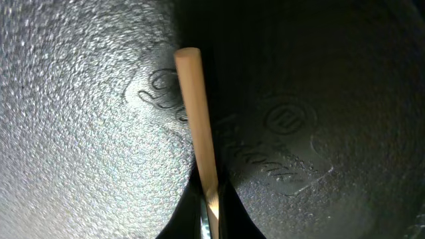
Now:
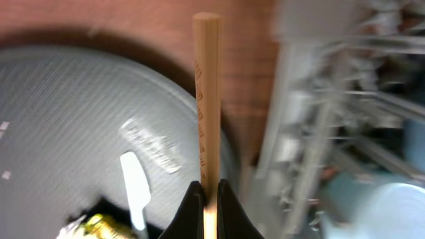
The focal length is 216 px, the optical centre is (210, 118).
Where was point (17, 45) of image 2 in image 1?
out of view
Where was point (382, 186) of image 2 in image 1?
out of view
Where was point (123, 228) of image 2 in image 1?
out of view
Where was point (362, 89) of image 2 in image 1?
out of view
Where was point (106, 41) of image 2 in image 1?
out of view
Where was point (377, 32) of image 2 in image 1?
out of view
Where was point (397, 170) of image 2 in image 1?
out of view
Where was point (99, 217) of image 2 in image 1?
out of view
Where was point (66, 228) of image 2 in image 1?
out of view
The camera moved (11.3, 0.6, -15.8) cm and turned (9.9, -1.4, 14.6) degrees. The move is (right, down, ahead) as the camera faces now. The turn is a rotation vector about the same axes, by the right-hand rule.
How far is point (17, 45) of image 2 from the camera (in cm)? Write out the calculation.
In image 1: out of view, so can't triangulate
Depth by eye ≈ 19.8 cm
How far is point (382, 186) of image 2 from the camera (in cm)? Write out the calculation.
In image 1: out of view, so can't triangulate
Depth by eye ≈ 20.6 cm
